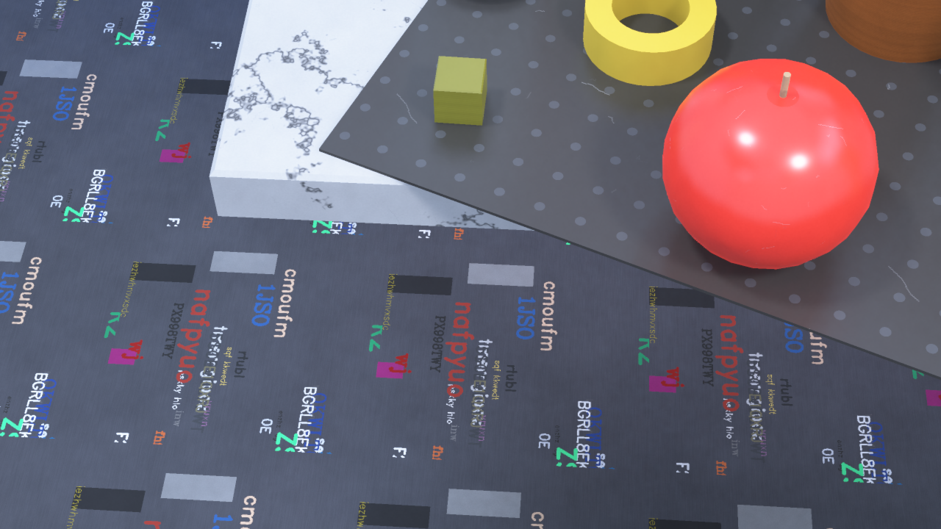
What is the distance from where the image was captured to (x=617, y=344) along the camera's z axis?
54.60 inches

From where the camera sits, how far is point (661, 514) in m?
1.28

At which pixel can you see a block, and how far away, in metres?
(460, 90), 0.620 metres

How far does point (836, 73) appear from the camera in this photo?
64.9 cm

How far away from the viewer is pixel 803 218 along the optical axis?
0.54 meters

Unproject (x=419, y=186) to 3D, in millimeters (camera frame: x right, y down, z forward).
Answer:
(-20, -30, 616)

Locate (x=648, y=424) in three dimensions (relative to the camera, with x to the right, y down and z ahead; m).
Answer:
(0.150, 0.135, 1.336)

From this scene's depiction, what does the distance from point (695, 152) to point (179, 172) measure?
1.03m

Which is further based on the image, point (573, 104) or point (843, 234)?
point (573, 104)

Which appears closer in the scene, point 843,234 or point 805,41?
point 843,234

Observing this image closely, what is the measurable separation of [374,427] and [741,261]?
2.643ft

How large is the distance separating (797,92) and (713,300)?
880 millimetres

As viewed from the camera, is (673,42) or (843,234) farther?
(673,42)

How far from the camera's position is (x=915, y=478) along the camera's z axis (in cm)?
130.0

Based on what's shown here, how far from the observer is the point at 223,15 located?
1.65 meters

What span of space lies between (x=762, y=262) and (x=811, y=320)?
0.103 ft

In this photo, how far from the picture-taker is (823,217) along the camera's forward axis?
543 millimetres

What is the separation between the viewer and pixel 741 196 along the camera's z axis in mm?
541
